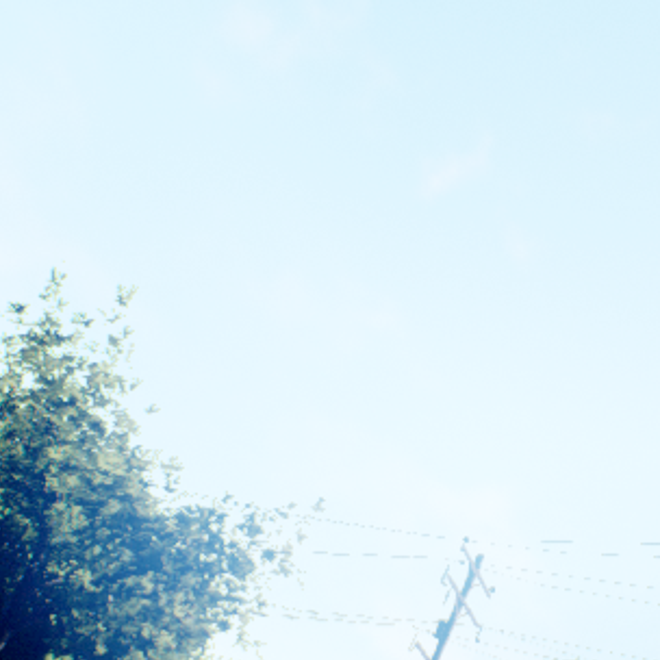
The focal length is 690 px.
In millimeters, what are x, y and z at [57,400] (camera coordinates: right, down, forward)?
(-14118, 4275, 41183)

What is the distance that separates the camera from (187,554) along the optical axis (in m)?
48.3

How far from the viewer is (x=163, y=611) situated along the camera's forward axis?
40210 mm

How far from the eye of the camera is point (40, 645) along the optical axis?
209 ft

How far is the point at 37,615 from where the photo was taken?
4019 centimetres

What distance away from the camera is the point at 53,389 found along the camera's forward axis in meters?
40.3

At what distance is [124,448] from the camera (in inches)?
1738

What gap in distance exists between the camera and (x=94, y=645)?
124ft

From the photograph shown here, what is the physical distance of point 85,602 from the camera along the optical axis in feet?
128

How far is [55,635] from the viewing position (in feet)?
211
